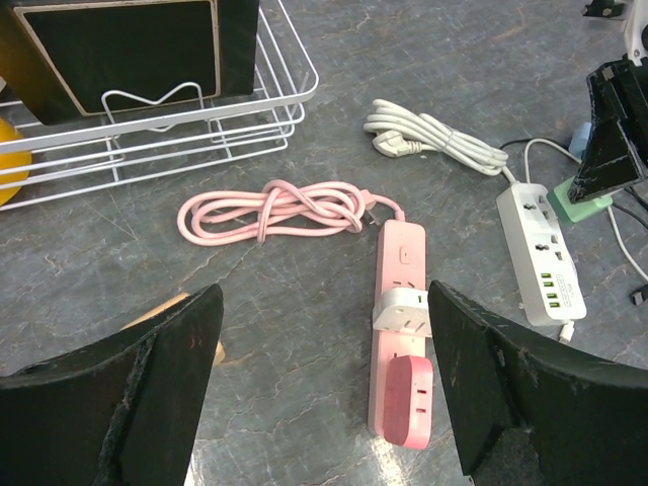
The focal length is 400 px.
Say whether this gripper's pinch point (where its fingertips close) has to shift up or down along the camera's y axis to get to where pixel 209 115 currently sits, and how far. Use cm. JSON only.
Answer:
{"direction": "up", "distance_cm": 12.1}

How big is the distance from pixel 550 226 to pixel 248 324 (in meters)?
0.340

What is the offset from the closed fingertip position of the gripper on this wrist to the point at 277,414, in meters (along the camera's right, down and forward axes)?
(-0.043, 0.127, 0.188)

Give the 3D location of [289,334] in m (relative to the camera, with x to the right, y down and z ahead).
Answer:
(-0.037, 0.083, 0.366)

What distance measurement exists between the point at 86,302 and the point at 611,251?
0.573 metres

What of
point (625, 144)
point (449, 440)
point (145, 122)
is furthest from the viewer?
point (449, 440)

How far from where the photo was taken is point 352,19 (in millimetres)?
554

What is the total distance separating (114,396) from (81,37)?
11.48 inches

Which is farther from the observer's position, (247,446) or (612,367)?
(247,446)

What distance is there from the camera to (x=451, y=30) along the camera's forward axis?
586 millimetres

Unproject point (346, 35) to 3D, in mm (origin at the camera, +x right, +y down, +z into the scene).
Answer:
(23, -285, 538)

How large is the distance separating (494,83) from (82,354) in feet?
1.997

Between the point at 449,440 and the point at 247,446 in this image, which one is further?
the point at 449,440

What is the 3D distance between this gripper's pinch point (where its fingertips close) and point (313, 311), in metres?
0.234

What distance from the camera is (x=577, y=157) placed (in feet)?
1.723

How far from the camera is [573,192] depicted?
15.22 inches

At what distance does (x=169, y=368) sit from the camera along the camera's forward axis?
100 mm

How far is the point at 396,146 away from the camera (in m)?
0.451

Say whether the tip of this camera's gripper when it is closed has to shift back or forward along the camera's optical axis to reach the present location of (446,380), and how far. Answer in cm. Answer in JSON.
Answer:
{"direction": "back", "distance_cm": 2.1}

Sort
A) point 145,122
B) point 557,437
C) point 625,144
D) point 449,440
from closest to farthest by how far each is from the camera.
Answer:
point 557,437 < point 145,122 < point 625,144 < point 449,440

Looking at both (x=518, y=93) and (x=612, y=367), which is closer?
(x=612, y=367)

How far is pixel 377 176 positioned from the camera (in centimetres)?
45.4

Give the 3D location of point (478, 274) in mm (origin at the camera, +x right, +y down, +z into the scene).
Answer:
(162, 33, 430)

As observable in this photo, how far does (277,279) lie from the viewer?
0.384 m

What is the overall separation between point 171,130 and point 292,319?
0.795 ft

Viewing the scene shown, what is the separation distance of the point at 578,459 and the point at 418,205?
15.71 inches

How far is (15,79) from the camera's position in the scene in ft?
1.000
